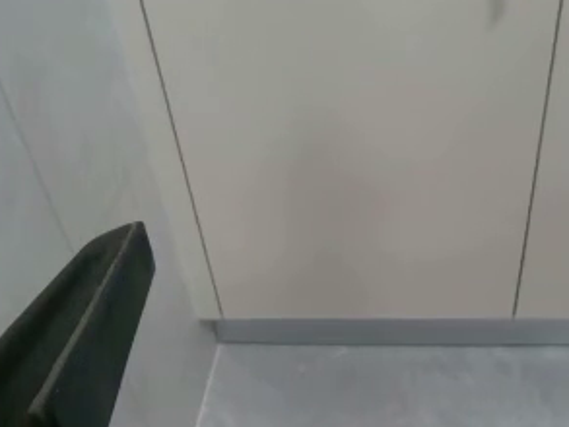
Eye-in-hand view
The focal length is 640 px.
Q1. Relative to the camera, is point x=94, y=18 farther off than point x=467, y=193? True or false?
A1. False

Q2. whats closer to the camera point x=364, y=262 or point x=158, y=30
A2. Point x=158, y=30

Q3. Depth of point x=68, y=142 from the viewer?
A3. Approx. 22.8 inches

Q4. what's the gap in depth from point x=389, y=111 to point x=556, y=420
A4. Approx. 5.3 inches

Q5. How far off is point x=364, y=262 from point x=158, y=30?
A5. Approx. 14.5 inches

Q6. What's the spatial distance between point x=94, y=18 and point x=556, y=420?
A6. Approx. 29.7 inches

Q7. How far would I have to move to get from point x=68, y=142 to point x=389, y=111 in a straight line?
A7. Approx. 12.8 inches

